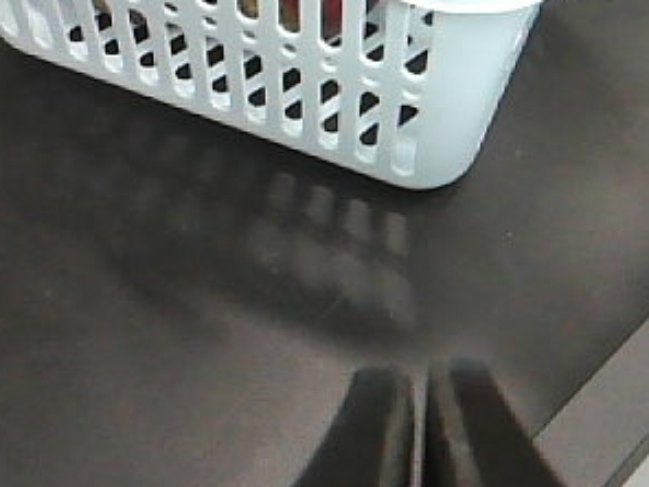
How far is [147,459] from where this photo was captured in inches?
15.71

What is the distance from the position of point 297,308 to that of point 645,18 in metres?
0.241

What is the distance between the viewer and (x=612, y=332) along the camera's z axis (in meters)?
0.429

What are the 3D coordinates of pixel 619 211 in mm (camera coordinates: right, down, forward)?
(129, -13, 462)

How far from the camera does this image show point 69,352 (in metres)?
0.421

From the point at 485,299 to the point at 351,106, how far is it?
0.096m

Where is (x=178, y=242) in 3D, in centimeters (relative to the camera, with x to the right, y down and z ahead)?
(-5.8, 0.0, 44.8)

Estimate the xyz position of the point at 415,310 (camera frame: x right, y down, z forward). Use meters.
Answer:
(0.037, 0.027, 0.433)

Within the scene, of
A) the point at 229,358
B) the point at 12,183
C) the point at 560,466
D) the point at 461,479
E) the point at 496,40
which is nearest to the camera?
the point at 461,479

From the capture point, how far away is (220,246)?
1.467 feet

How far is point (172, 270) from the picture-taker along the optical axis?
44.1 centimetres

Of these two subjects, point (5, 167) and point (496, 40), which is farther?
point (5, 167)

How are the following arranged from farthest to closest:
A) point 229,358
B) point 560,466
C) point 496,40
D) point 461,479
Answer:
point 229,358, point 496,40, point 560,466, point 461,479

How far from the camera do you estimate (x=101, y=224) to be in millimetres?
452

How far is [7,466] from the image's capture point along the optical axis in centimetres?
39.7

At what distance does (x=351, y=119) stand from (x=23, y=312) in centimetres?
14.5

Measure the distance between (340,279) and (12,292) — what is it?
0.126 m

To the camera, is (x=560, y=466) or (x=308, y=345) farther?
(x=308, y=345)

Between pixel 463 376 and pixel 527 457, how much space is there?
1.6 cm

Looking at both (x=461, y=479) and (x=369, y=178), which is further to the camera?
(x=369, y=178)

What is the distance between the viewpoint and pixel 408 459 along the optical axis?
0.096 meters

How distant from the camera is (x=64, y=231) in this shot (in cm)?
44.9

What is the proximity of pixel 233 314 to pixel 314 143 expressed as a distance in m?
0.078
